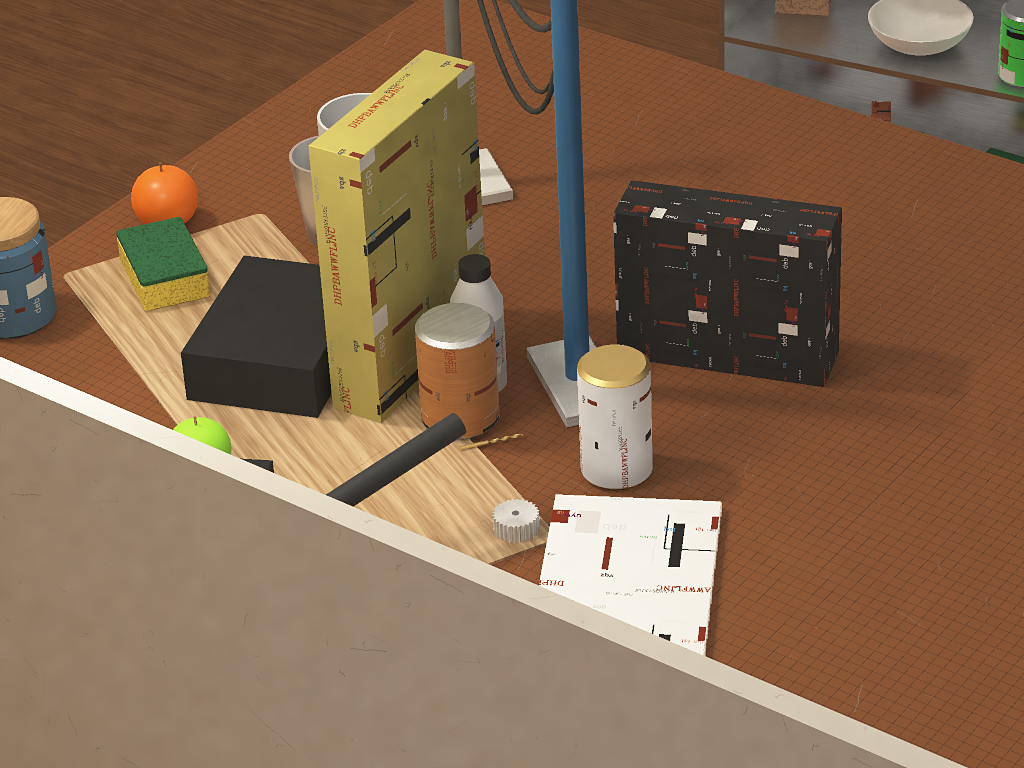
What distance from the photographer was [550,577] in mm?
2702

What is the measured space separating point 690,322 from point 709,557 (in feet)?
1.012

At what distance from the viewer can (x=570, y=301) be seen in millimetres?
2884

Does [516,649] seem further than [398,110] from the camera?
No

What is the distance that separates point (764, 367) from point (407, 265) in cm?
35.8

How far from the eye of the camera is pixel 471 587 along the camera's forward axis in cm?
202.9

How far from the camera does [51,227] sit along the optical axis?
4969 millimetres

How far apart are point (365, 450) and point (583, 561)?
27.4 cm

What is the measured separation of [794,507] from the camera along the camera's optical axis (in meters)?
2.786

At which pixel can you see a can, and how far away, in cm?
[458,367], 283.6 cm

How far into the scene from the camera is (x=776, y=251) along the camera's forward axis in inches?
112.75

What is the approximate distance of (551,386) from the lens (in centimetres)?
293.1

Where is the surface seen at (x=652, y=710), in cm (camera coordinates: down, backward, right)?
(21.0, -198.0, 9.0)

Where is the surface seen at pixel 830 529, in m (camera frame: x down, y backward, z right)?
(0.130, -2.758, 0.285)

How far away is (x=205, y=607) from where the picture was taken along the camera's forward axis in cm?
222.7

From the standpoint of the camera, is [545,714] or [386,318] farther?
[386,318]

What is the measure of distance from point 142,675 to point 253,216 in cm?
98.5

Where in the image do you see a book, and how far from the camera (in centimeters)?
[637,561], 271.5 centimeters
